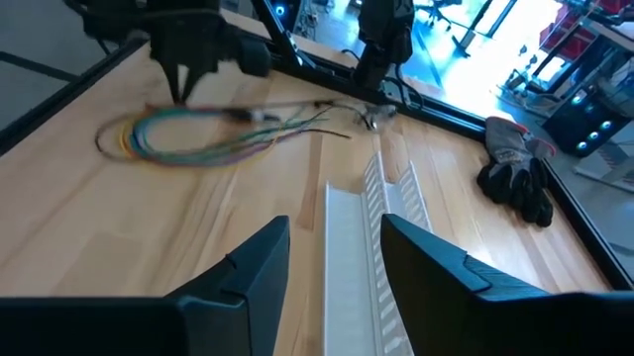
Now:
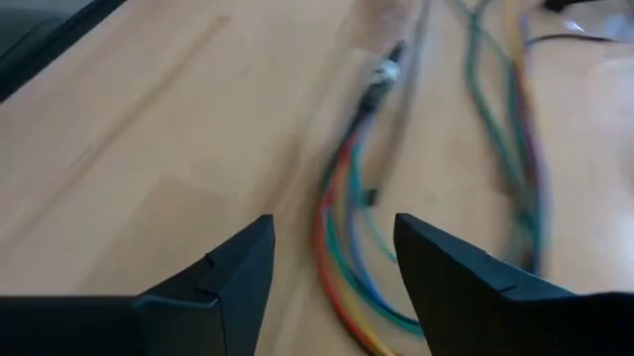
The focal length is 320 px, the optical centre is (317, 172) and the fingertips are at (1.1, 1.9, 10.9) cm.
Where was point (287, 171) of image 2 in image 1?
[179, 224]
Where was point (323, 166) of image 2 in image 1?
[199, 220]
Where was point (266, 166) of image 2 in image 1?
[165, 223]
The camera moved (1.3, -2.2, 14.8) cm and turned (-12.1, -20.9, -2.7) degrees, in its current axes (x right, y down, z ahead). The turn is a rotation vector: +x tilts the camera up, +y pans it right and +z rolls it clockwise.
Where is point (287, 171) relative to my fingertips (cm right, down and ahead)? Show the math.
Match in image 1: (179, 224)
Lens distortion: small
Without the rotation = (179, 224) rotated by (12.1, 20.9, 2.7) degrees = (304, 150)
Disparity in y = 150 − 171 = -21 px
Pixels from centre = 150 − 172 = -22 px
Depth = (focal length × move down − pixels from centre × move ahead) / disparity = (320 × (-2.2) − (-22) × 14.8) / (-21) = (-704 − (-325.6)) / (-21) = -378.4 / (-21) = 18.0 cm
Right of the camera = (x − centre x) × depth / focal length = (287 − 317) × 18.0 / 320 = -1.7 cm
Down from the camera = (y − centre y) × depth / focal length = (171 − 172) × 18.0 / 320 = -0.1 cm
Offset = (right, down, depth) − fingertips = (-1.7, -0.1, 18.0) − (1.1, 1.9, 10.9) = (-2.8, -2.0, 7.1) cm
Between the fingers? no
